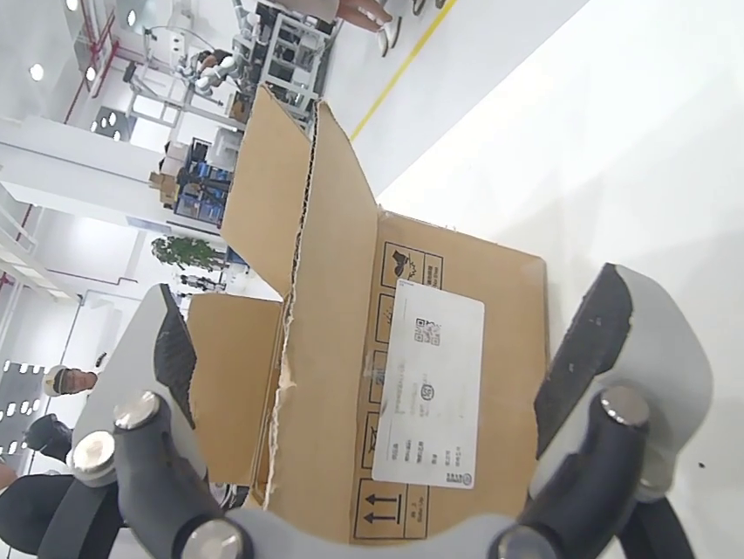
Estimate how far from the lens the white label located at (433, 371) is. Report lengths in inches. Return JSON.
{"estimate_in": 10.8}
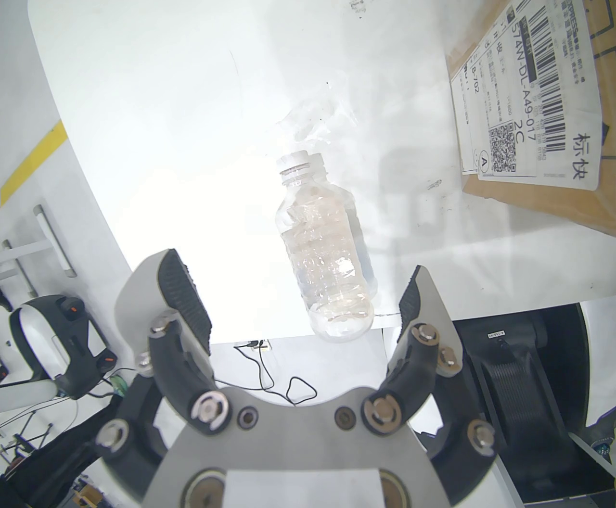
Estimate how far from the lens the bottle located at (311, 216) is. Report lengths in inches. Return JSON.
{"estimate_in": 7.9}
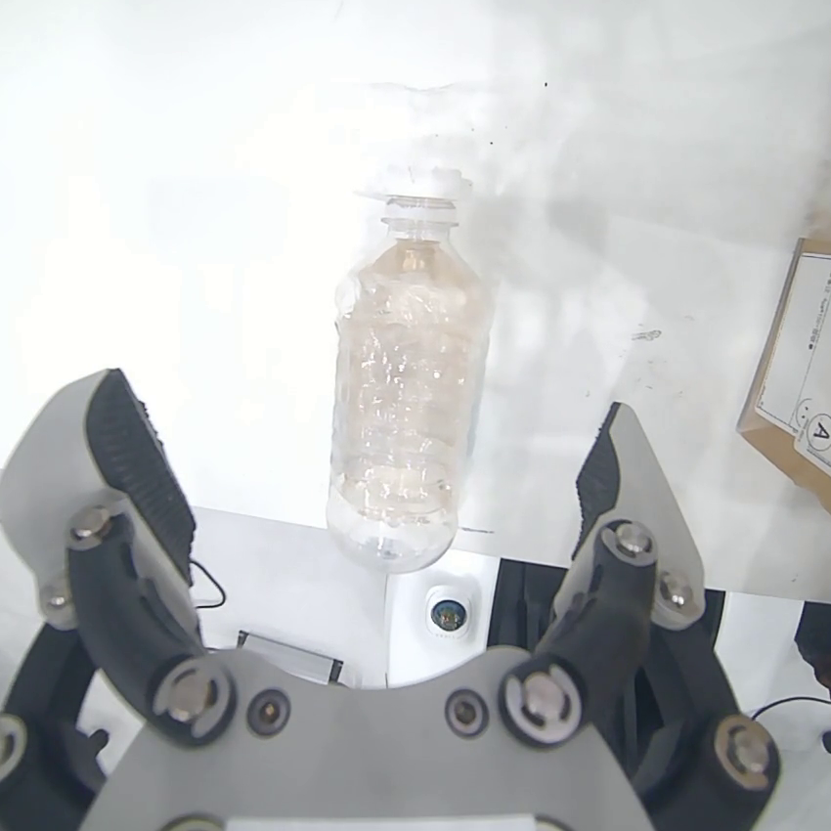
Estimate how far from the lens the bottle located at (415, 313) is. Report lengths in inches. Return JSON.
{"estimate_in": 7.1}
